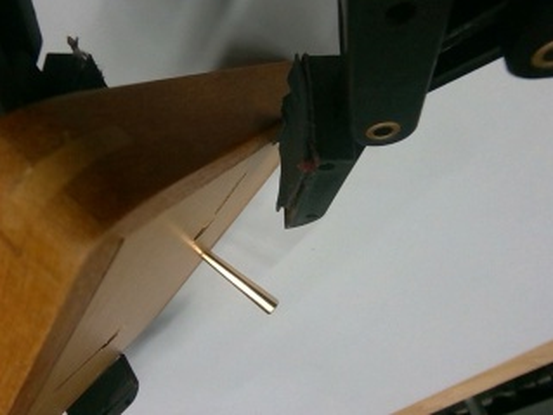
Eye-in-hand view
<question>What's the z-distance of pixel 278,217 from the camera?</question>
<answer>19.3 cm</answer>
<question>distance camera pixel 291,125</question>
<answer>8.3 cm</answer>
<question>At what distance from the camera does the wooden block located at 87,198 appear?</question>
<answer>4.6 cm</answer>
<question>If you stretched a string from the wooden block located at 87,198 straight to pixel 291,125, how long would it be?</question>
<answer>4.9 cm</answer>
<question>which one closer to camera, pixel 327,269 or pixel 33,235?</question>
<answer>Pixel 33,235</answer>
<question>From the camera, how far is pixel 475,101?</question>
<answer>16.2 cm</answer>
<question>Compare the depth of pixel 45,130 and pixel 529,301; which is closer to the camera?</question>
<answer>Pixel 45,130</answer>
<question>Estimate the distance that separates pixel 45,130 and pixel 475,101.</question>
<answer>16.4 cm</answer>
